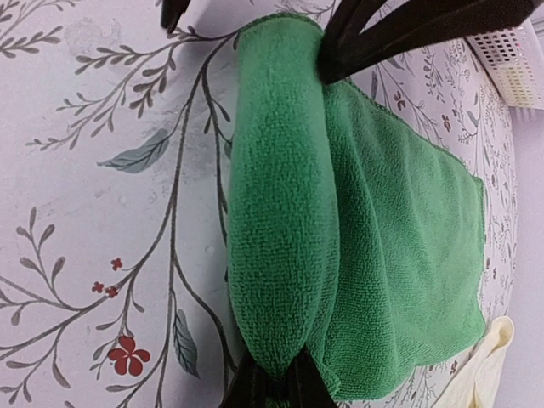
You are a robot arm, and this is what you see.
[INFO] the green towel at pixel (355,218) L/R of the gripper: right
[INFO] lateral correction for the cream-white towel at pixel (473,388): right
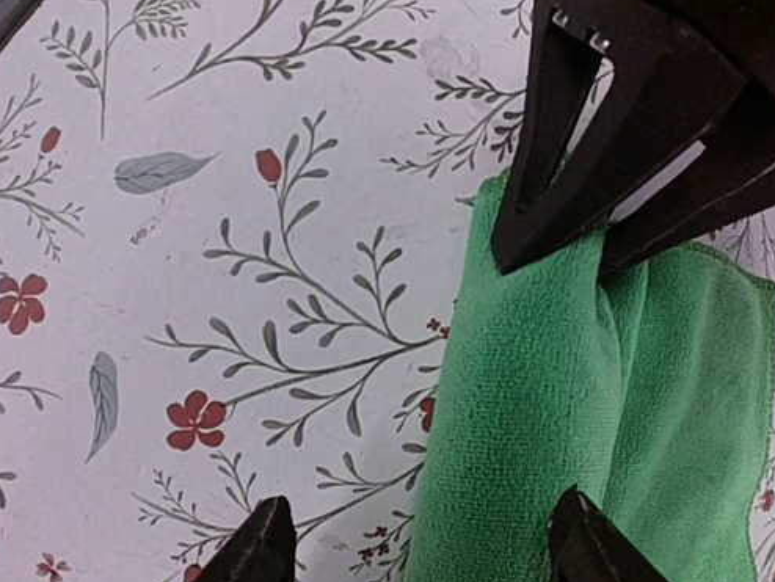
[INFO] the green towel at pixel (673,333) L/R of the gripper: right
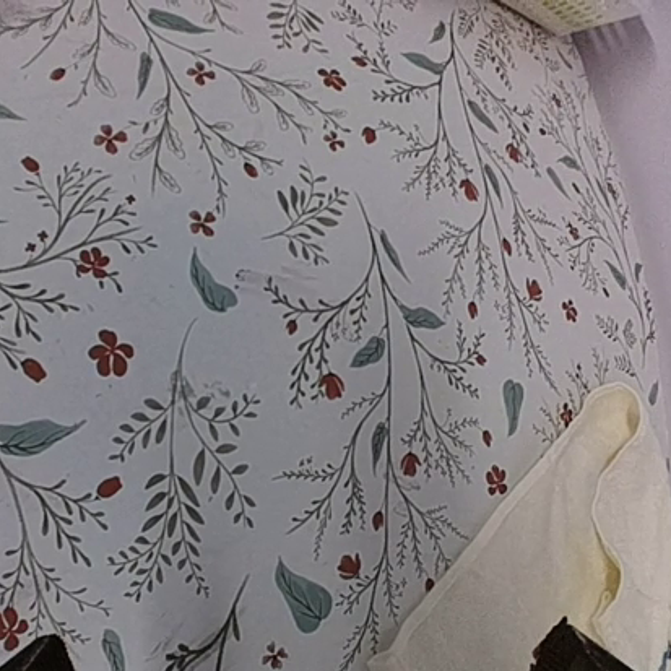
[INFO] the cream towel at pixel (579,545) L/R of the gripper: right
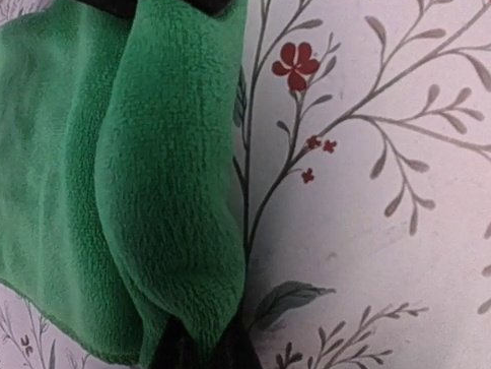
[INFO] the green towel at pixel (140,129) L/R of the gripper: left
